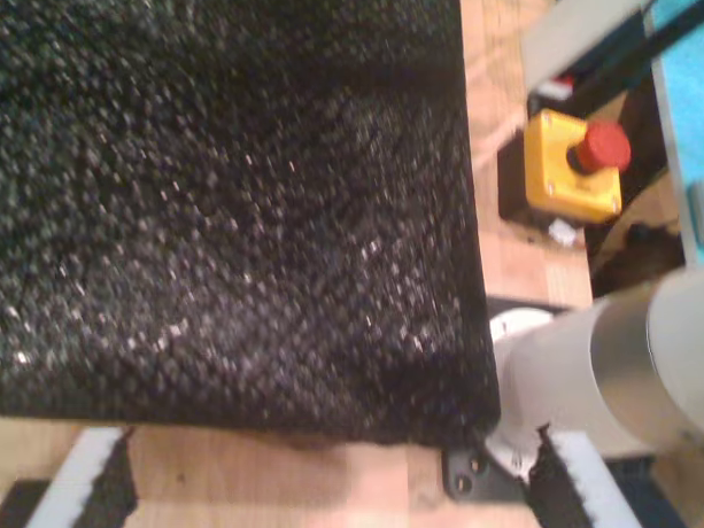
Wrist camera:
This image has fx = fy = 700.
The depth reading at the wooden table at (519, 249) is 54.9 cm.
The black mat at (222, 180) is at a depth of 36.6 cm.
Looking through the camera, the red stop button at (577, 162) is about 51.8 cm away.
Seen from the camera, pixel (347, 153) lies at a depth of 41.0 cm.
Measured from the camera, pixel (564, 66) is 58.4 cm away.
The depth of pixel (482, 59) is 60.0 cm.
